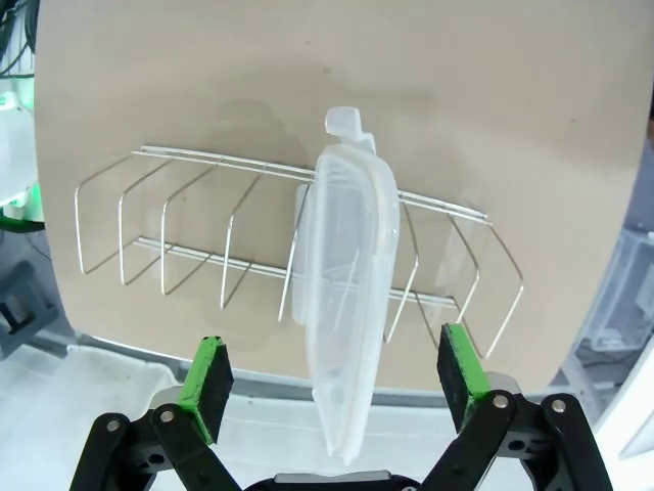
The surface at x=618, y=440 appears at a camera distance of 44.6 cm.
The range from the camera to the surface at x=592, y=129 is 25.2 cm.
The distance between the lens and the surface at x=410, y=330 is 35.0 cm.
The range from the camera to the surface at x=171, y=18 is 23.8 cm.
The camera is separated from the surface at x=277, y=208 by 30.4 cm.
